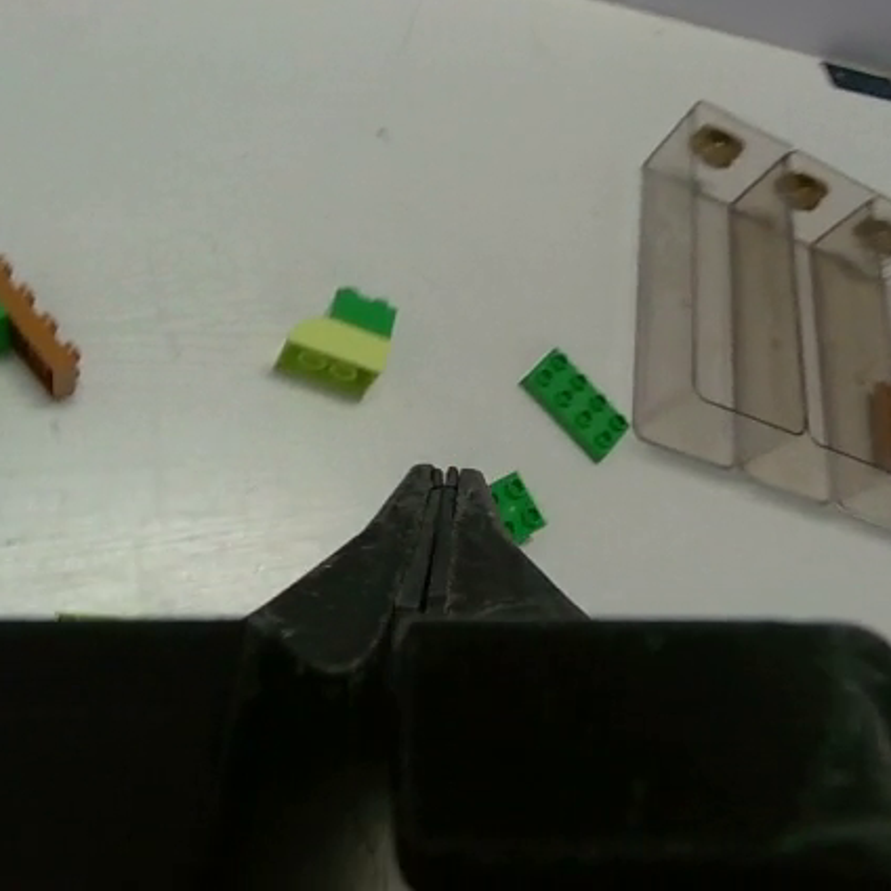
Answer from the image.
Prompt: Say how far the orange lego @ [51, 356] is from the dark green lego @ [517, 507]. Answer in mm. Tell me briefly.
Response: About 221 mm, straight-line.

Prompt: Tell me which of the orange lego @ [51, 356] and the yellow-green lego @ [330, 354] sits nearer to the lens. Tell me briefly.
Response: Looks like the orange lego.

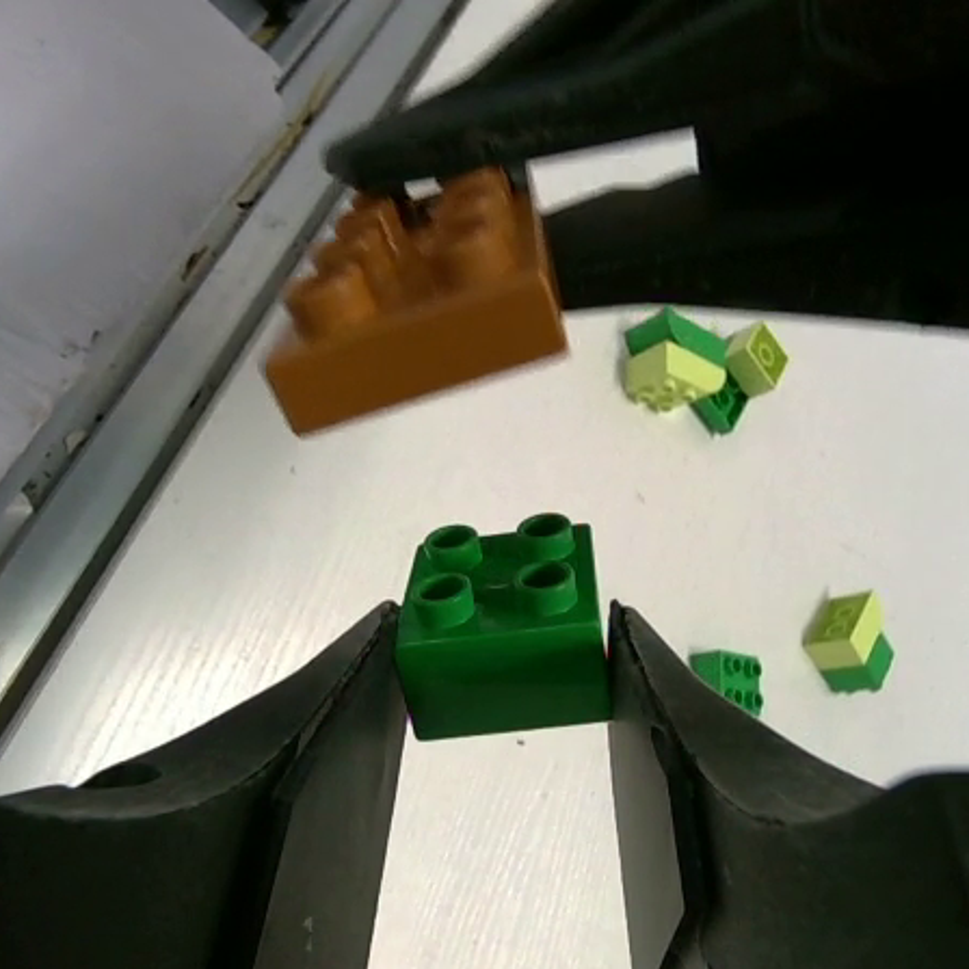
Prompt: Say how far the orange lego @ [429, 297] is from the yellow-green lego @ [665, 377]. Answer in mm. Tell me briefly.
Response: About 362 mm, straight-line.

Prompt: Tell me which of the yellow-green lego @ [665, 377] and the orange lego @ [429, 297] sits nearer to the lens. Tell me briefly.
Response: Looks like the orange lego.

